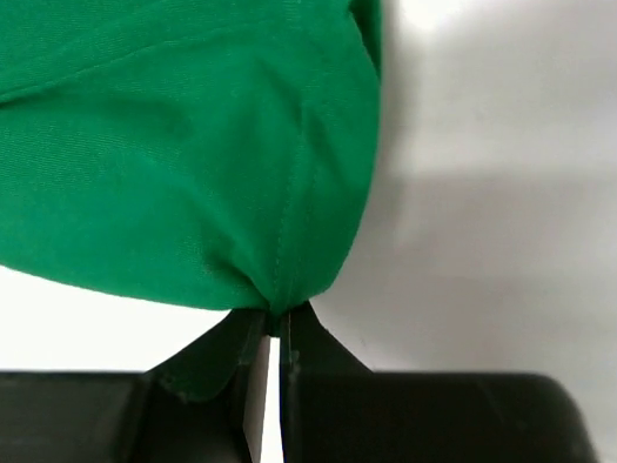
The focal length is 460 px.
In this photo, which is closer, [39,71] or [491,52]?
[491,52]

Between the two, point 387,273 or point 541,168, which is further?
point 387,273

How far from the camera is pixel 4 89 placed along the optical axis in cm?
15.1

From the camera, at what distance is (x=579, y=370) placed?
14.5cm

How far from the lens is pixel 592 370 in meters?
0.14

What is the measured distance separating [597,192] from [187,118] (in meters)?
0.11

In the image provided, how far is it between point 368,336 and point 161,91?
4.15 inches

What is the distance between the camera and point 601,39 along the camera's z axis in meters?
0.10

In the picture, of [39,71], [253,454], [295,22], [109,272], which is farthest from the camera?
[109,272]

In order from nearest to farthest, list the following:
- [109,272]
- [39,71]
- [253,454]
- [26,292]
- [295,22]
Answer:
[253,454] < [295,22] < [39,71] < [109,272] < [26,292]

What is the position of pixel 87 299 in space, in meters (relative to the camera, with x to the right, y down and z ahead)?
(-0.098, 0.030, 0.199)

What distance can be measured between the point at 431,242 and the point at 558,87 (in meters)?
0.05

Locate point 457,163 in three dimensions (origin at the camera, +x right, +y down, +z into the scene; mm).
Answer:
(39, -18, 123)

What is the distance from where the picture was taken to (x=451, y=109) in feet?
0.38

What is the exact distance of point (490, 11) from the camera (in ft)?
0.34

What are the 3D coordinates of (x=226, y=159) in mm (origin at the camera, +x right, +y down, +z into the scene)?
(-24, -21, 135)

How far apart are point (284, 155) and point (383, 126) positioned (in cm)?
2.8

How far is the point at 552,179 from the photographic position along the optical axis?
4.63 inches

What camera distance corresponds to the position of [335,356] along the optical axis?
0.283 ft

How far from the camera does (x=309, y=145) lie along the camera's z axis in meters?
0.13

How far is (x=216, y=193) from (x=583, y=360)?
0.407 feet

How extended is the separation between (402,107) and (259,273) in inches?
2.58
